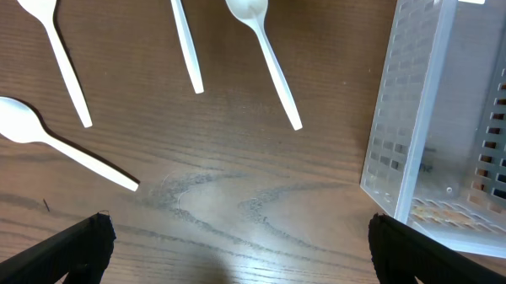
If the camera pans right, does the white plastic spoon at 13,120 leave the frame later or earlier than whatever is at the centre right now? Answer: earlier
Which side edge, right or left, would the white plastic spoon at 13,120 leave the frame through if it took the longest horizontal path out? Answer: right
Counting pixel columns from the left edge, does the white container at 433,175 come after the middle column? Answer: yes
